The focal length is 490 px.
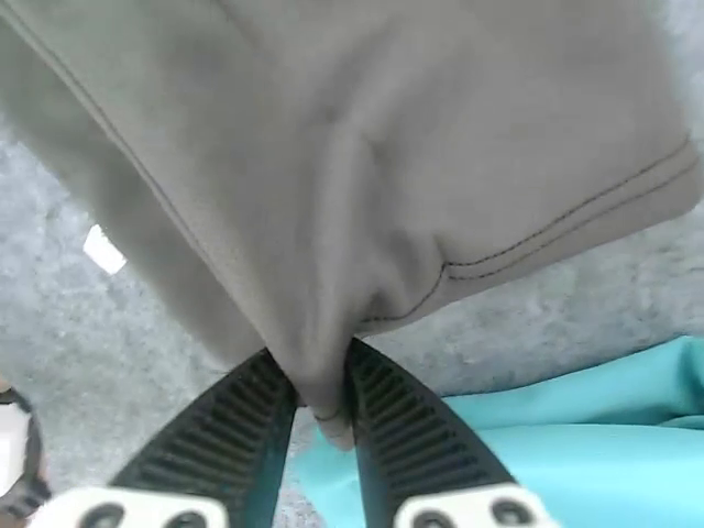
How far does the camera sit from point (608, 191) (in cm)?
14.0

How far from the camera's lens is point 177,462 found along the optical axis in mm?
84

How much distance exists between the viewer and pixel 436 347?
0.191m

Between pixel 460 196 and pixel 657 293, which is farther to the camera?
pixel 657 293

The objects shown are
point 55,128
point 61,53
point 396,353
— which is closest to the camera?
point 61,53

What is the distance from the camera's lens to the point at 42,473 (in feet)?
0.809

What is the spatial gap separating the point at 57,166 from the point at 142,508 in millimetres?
131

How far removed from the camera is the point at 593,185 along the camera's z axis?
13.9cm

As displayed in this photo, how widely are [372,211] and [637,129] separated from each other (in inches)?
2.92

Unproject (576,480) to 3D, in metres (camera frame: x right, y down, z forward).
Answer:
(0.061, 0.062, 0.143)

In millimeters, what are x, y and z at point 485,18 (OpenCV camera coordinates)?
(31, -62, 125)

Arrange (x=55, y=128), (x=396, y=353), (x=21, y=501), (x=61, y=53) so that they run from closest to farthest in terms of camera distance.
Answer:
(x=61, y=53), (x=55, y=128), (x=396, y=353), (x=21, y=501)

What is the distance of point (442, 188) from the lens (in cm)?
14.3

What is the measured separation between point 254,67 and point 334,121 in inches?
1.02

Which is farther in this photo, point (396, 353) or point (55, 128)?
point (396, 353)

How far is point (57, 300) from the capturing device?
0.649 ft

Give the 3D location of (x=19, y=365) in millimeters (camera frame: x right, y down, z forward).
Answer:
(-149, 44, 216)

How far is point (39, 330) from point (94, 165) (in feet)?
0.294

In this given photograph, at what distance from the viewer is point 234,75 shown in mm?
135

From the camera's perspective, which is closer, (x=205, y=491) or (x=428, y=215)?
(x=205, y=491)

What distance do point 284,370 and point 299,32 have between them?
88 millimetres

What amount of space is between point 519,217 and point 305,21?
80 millimetres

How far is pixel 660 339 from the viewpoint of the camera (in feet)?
0.590
